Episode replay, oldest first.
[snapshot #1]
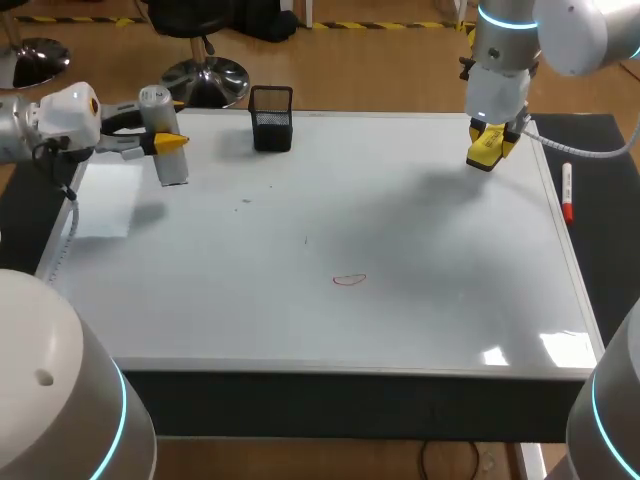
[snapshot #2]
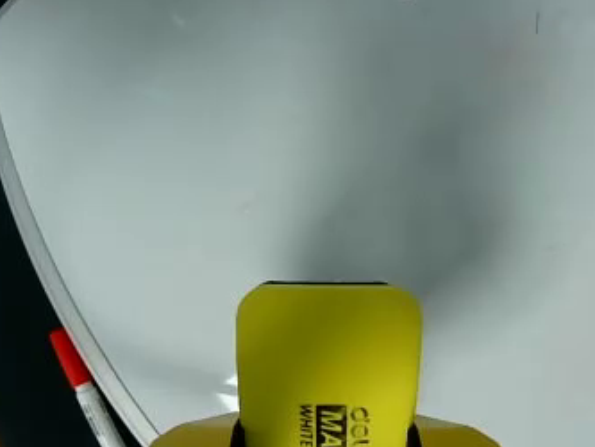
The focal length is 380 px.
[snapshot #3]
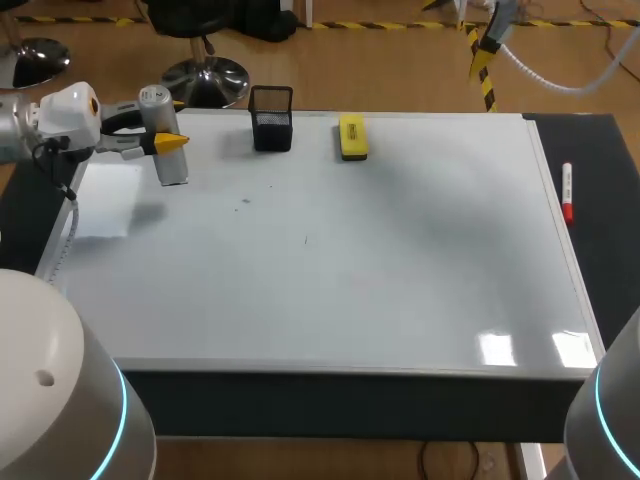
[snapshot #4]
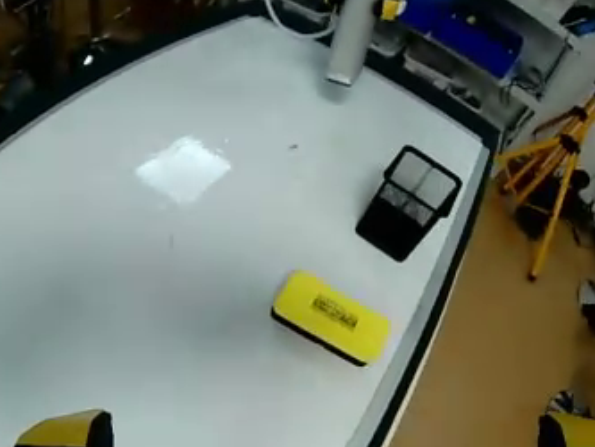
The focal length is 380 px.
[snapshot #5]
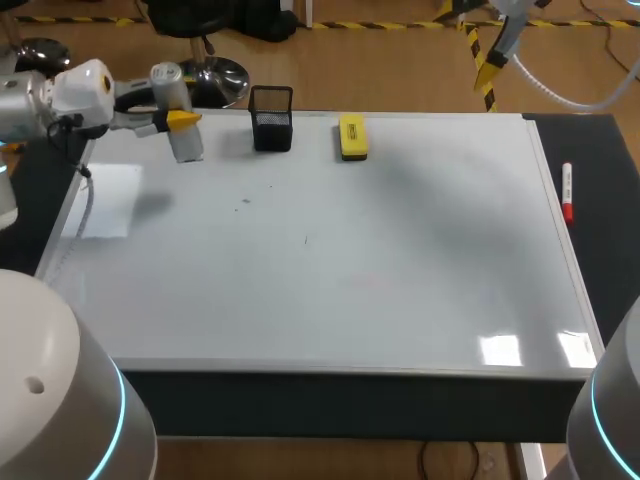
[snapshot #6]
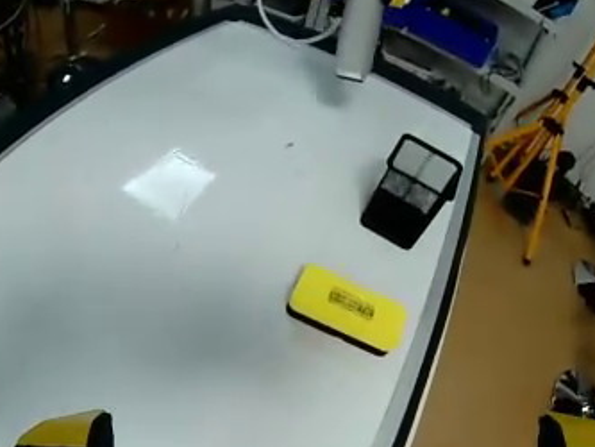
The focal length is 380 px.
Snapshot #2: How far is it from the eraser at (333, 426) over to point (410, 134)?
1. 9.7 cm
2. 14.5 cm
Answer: 2
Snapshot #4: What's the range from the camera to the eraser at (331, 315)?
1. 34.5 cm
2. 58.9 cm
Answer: 1
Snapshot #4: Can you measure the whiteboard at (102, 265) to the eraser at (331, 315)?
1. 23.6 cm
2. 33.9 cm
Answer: 1
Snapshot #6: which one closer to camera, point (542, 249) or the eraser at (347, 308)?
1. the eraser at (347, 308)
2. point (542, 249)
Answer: 1
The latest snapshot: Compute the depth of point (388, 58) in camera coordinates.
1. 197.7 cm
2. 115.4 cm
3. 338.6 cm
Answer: 1
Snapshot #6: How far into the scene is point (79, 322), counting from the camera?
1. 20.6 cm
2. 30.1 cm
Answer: 2
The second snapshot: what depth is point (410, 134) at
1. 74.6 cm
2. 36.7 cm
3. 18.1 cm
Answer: 3
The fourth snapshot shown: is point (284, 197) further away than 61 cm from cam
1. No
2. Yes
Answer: 1
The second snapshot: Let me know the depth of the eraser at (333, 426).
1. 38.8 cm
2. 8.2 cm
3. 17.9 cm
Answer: 2
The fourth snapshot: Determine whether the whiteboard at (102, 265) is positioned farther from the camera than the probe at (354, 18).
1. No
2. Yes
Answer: 1
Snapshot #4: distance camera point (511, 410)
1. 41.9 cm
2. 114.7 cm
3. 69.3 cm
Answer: 2
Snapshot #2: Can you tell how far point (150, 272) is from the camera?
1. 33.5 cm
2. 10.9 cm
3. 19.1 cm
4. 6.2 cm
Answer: 3
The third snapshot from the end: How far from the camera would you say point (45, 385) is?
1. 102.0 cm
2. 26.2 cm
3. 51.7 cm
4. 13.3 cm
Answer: 2
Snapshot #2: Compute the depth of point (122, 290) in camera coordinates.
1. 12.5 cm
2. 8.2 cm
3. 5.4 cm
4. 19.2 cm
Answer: 4
